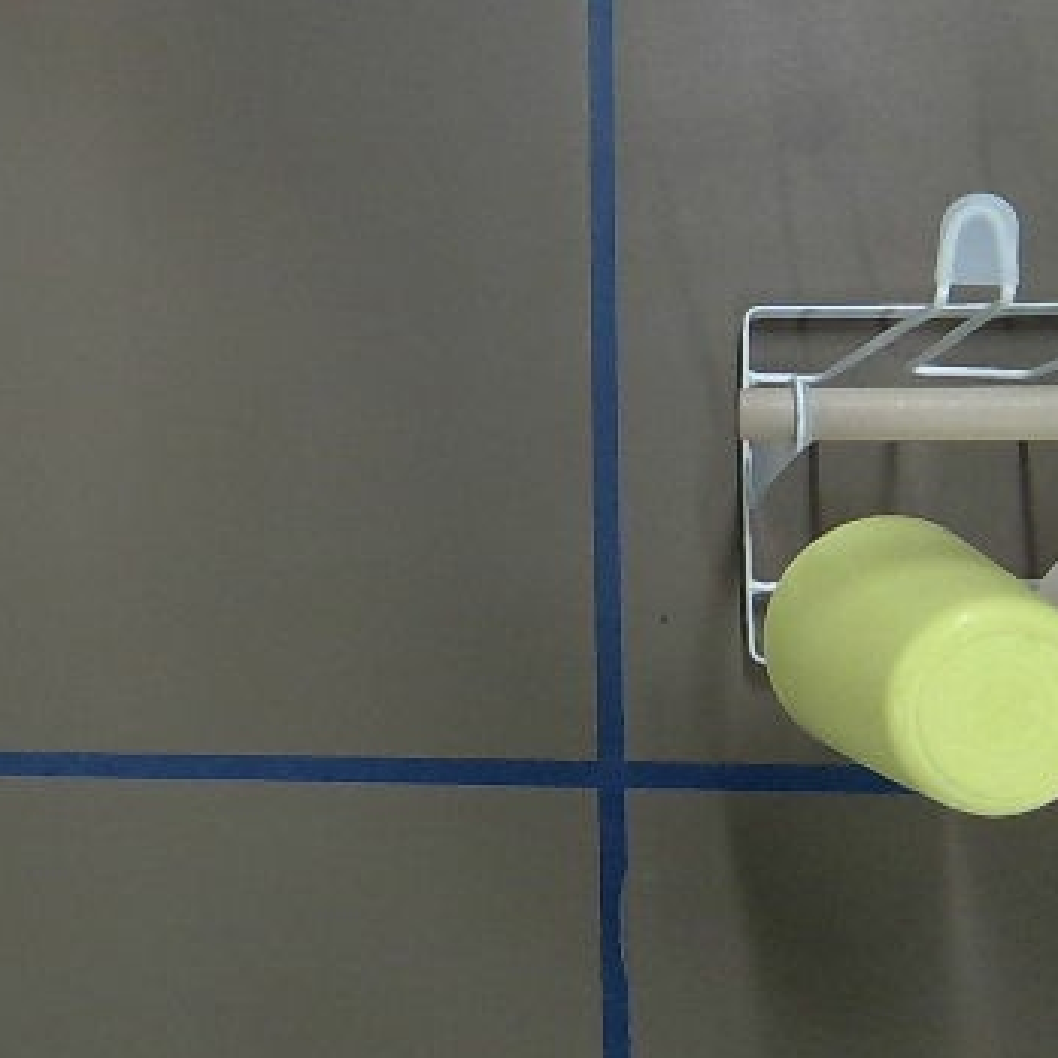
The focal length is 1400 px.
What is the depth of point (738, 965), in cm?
50.1
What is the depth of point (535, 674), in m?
0.532
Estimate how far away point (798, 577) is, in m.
0.423
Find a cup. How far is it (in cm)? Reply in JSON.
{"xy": [917, 659], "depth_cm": 35.2}
